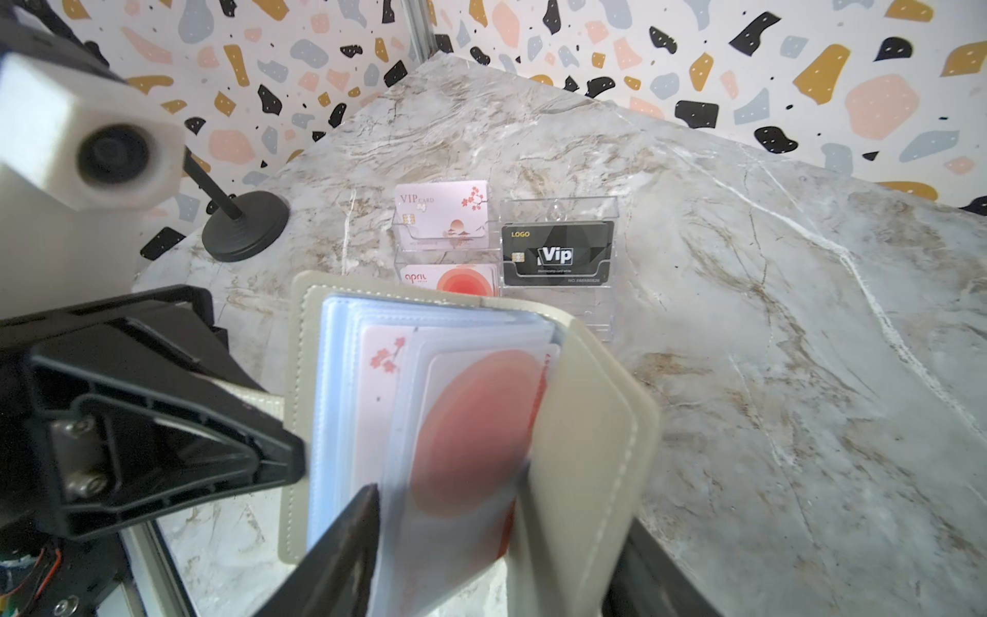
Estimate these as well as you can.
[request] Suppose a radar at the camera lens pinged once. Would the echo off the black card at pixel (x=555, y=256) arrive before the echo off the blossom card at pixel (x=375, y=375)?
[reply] No
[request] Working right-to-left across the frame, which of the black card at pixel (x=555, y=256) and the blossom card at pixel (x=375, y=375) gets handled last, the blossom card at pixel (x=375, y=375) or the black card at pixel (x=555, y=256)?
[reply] The blossom card
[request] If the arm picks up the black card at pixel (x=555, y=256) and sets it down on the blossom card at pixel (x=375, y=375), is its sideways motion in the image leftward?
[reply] Yes
